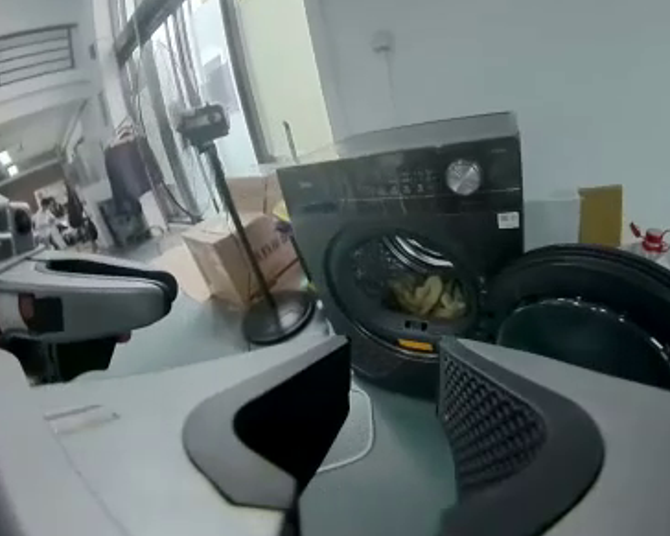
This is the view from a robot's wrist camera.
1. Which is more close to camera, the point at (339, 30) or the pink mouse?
Not found
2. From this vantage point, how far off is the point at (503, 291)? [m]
0.452 m
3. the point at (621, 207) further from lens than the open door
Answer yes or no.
Yes
